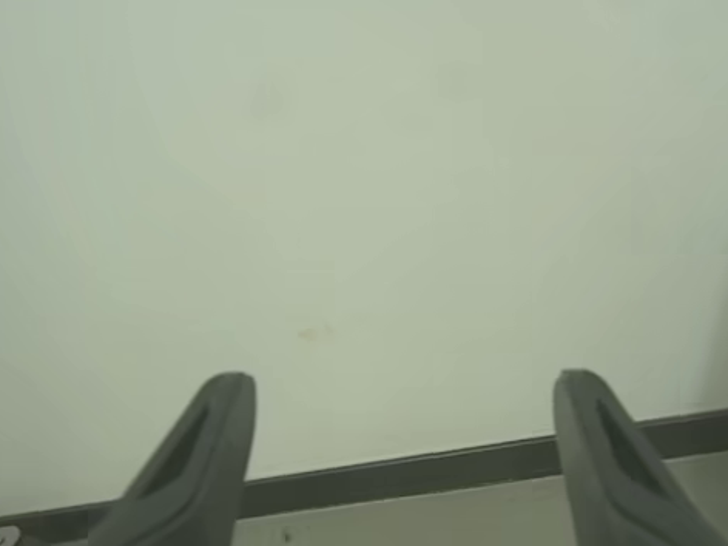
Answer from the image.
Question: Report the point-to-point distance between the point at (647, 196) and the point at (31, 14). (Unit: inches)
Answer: 18.1

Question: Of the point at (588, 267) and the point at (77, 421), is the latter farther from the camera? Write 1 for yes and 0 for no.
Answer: 1

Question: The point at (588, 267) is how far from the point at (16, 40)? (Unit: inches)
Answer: 18.0

